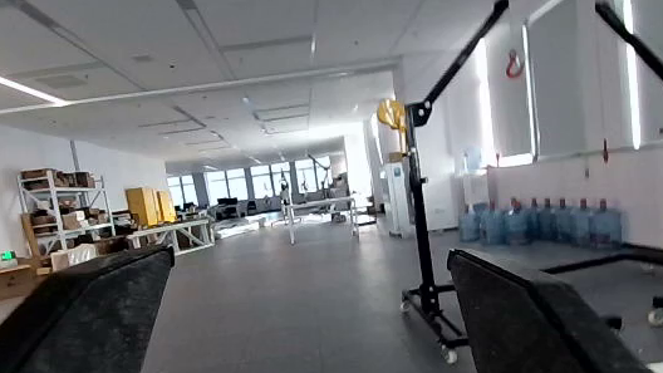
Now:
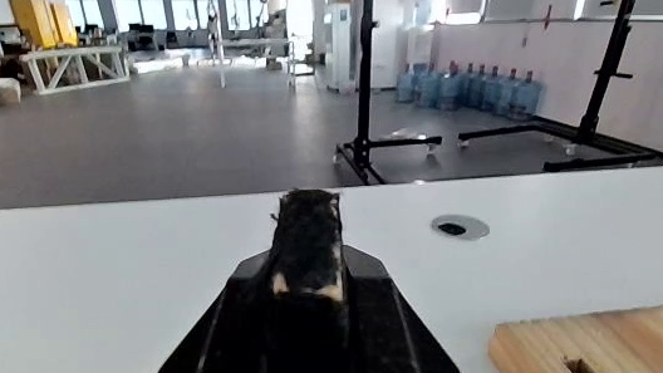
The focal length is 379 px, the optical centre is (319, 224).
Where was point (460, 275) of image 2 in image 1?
out of view
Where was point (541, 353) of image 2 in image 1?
out of view
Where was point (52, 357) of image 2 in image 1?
out of view
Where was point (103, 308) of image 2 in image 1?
out of view
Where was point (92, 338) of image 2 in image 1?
out of view
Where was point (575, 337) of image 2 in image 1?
out of view
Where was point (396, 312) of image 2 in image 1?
out of view
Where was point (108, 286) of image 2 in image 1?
out of view
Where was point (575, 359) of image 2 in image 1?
out of view
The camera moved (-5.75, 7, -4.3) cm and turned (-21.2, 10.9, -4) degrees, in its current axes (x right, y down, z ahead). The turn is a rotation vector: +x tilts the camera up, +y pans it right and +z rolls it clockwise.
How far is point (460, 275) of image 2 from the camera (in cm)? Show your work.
In image 1: out of view, so can't triangulate
Depth: about 33.4 cm
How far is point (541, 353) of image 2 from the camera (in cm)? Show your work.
In image 1: out of view, so can't triangulate
Depth: about 22.0 cm
